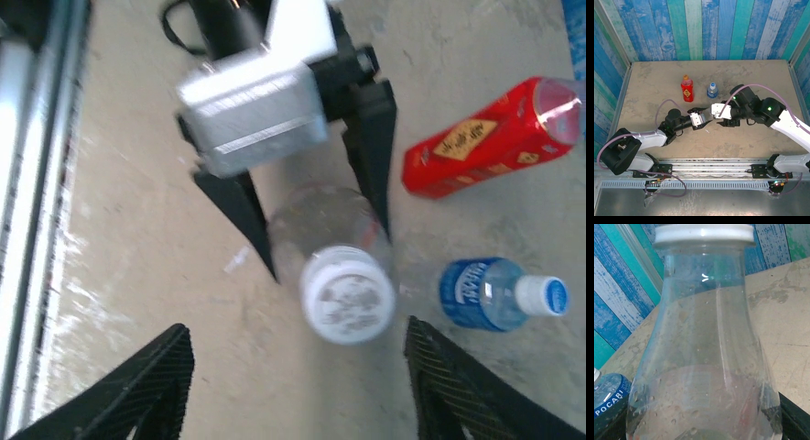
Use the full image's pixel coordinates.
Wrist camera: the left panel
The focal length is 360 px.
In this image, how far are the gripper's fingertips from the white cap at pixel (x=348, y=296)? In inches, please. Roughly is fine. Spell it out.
one inch
